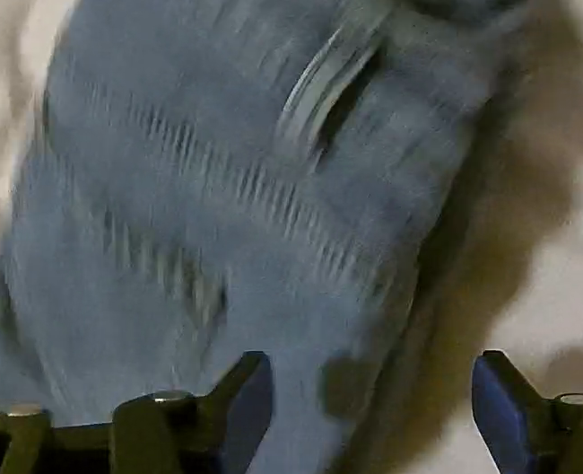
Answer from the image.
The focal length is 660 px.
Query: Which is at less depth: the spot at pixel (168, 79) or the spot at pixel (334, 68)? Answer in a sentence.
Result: Between the spot at pixel (168, 79) and the spot at pixel (334, 68), the one that comes first in depth is the spot at pixel (334, 68).
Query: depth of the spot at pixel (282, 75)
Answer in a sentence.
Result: The estimated depth of the spot at pixel (282, 75) from the camera is 0.19m.
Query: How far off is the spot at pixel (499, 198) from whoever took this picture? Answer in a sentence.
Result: Looking through the camera, the spot at pixel (499, 198) is about 0.20m away.
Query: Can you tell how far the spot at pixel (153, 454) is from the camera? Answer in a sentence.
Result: Looking through the camera, the spot at pixel (153, 454) is about 0.08m away.
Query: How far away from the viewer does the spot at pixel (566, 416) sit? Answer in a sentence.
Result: Relative to the camera, the spot at pixel (566, 416) sits at a depth of 0.10m.
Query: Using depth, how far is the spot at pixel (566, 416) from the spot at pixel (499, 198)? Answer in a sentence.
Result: Measured point to point, the spot at pixel (566, 416) and the spot at pixel (499, 198) are 0.11m apart.
